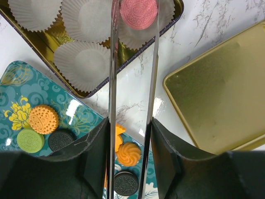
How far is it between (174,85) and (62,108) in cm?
18.3

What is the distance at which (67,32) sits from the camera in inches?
8.07

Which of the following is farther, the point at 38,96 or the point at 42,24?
the point at 38,96

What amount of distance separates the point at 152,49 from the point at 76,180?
0.216 meters

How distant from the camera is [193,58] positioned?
0.241 m

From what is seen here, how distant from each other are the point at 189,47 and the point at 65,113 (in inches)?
8.67

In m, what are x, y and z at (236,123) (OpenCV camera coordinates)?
(0.170, 0.039, 0.260)

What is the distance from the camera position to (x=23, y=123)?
27.3cm

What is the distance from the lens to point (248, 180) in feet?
0.100

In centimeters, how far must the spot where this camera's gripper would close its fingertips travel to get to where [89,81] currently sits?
11.4

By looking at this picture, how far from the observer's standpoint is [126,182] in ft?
0.901

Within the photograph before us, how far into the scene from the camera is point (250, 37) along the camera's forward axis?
9.05 inches

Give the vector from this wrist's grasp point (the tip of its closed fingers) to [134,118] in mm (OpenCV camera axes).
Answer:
(6, 10, 118)

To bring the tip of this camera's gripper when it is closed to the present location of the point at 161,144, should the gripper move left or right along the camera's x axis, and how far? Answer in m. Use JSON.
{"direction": "right", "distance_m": 0.019}

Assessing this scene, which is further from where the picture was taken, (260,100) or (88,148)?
(260,100)

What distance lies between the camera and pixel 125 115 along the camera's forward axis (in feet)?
0.874

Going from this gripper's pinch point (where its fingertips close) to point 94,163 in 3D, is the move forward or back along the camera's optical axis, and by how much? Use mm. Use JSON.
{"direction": "back", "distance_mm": 62}

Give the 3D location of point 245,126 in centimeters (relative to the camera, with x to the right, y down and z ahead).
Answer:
(18.5, 4.3, 26.0)

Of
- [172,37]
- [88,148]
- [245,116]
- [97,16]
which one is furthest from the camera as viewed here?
[245,116]

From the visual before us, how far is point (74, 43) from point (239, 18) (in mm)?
231

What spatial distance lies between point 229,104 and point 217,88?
3.4 cm

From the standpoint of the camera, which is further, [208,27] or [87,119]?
[87,119]

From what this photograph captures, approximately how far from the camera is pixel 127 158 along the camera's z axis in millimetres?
266

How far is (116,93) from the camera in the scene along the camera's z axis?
0.843 feet

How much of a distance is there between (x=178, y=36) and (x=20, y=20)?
0.215 meters

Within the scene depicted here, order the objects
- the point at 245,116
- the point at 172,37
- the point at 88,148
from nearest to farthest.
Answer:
the point at 88,148, the point at 172,37, the point at 245,116

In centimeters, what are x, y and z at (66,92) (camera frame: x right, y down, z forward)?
(-10.3, -1.2, 25.6)
